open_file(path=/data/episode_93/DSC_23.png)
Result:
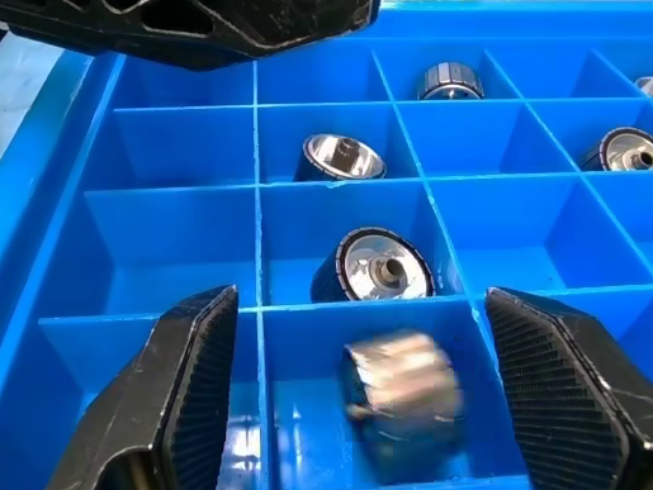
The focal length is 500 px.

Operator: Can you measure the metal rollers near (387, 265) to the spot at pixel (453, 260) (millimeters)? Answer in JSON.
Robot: {"estimate_mm": 18}
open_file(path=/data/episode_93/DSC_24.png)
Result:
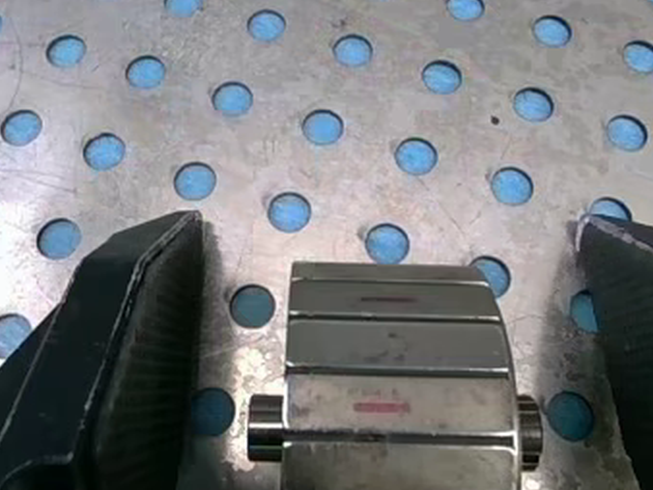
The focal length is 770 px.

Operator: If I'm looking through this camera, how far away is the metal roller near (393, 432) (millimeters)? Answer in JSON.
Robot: {"estimate_mm": 75}
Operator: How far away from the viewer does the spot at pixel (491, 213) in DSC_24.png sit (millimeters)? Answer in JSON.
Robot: {"estimate_mm": 114}
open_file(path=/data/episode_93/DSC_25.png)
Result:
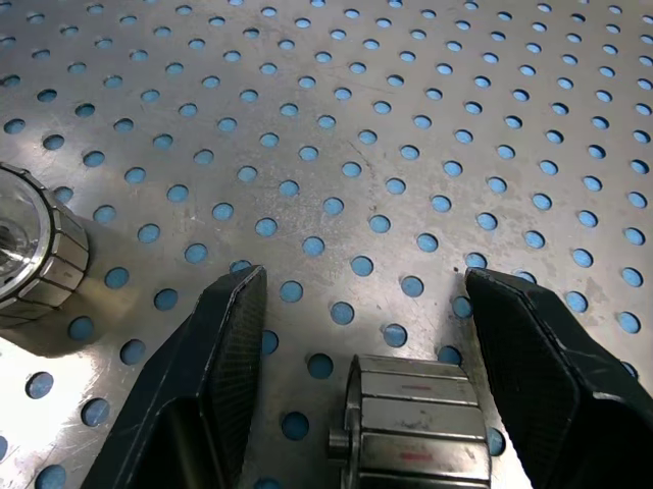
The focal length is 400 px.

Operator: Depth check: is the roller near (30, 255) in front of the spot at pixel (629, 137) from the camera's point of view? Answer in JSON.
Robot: {"estimate": true}
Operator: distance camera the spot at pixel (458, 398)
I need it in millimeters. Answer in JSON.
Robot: {"estimate_mm": 73}
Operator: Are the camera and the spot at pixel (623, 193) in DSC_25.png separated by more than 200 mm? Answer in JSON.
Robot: {"estimate": false}
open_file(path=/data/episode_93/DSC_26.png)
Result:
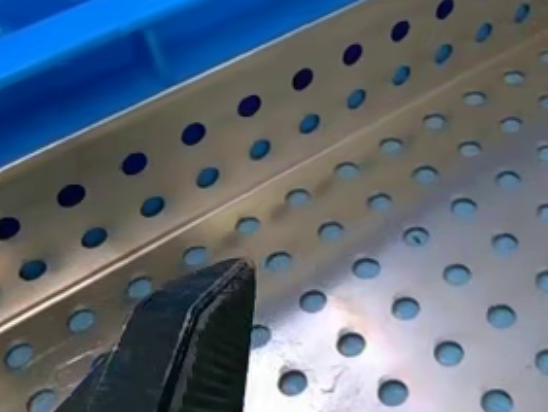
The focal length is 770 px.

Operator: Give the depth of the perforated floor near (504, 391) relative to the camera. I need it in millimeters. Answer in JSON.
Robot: {"estimate_mm": 155}
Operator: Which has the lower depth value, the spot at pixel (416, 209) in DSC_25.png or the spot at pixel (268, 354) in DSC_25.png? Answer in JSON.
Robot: {"estimate": "spot at pixel (268, 354) in DSC_25.png"}
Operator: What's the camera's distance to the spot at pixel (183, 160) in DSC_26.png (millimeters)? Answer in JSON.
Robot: {"estimate_mm": 186}
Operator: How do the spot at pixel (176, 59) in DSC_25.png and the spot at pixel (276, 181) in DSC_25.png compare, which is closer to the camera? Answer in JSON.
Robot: {"estimate": "spot at pixel (276, 181) in DSC_25.png"}
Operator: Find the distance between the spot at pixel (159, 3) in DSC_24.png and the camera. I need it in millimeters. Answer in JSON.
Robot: {"estimate_mm": 124}
